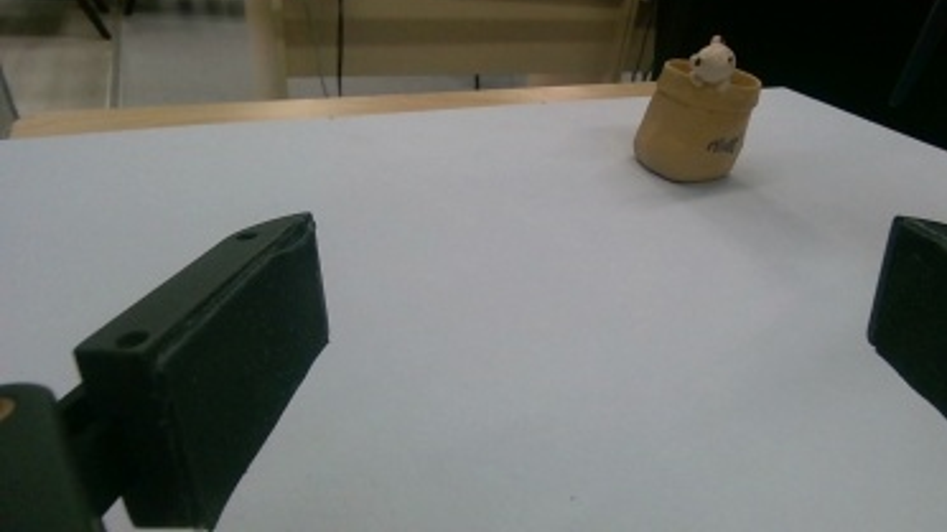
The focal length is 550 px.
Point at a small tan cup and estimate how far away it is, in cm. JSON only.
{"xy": [691, 131], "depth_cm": 40.1}
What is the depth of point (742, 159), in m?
0.493
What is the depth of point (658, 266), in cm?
31.8
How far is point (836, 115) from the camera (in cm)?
65.3
